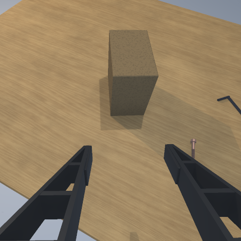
From the box located at (130, 71), how far is the bolt located at (193, 143)?
=> 14.0cm
Checking: how far is the bolt located at (193, 143) from my camera right now?
=> 26.0cm
depth from camera for the hex key located at (237, 109)
=> 30.1cm
I want to know how far pixel (112, 157) is from the camera.
=> 24.4cm
What's the 3D distance the hex key located at (237, 109) to pixel (153, 189)?
=> 20.1cm
